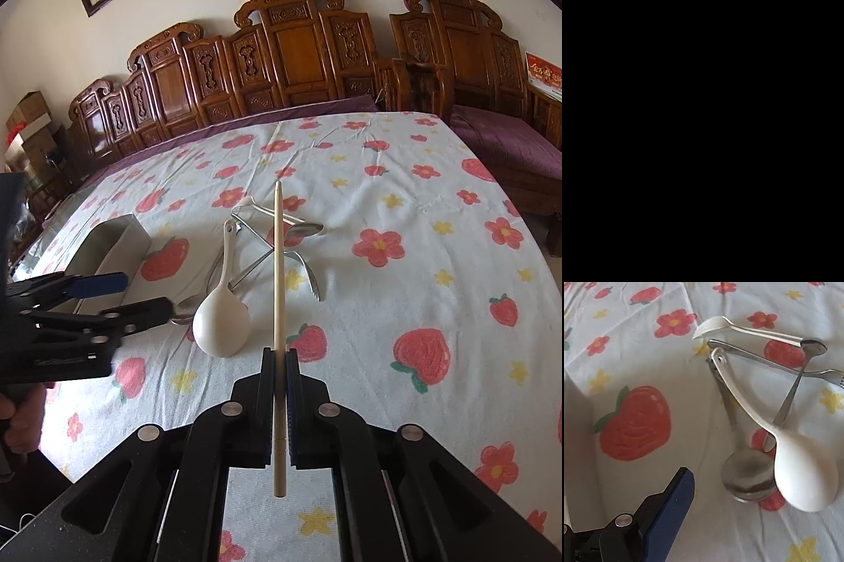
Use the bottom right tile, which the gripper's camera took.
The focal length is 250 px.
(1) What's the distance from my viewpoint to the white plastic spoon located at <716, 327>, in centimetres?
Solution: 25.5 cm
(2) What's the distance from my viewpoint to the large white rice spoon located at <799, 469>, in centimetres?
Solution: 16.0 cm
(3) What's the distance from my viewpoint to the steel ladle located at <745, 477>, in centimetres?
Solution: 17.9 cm
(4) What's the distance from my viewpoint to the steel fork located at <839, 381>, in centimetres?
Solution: 21.5 cm
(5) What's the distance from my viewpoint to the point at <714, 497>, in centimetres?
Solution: 18.8 cm
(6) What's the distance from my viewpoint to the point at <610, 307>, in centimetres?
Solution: 34.4 cm
